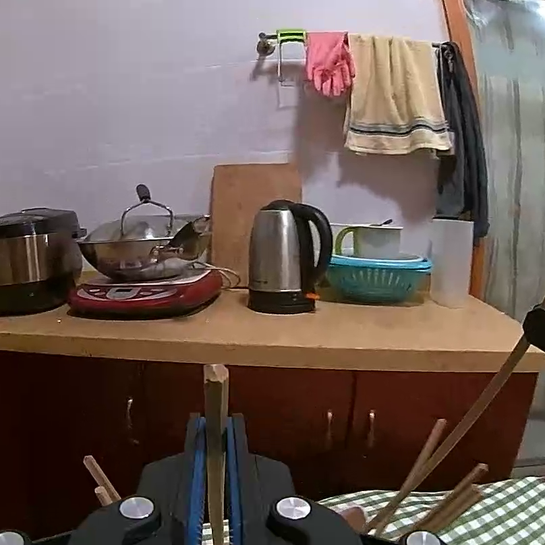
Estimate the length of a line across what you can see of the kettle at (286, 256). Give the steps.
Physical size ≈ 17.2 cm
Edge pixels: (249, 255), (330, 258)
Apparent size = sqrt((330 - 249)^2 + (258 - 255)^2) = 81 px
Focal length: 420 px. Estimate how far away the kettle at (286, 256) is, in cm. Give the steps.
Distance = focal length * physical size / apparent size = 420 * 17.2 / 81 = 89.2 cm
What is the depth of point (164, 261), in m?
0.90
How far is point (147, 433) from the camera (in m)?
0.77
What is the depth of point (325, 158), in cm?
110.2
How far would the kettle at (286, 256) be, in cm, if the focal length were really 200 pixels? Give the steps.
Distance = focal length * physical size / apparent size = 200 * 17.2 / 81 = 42.5 cm
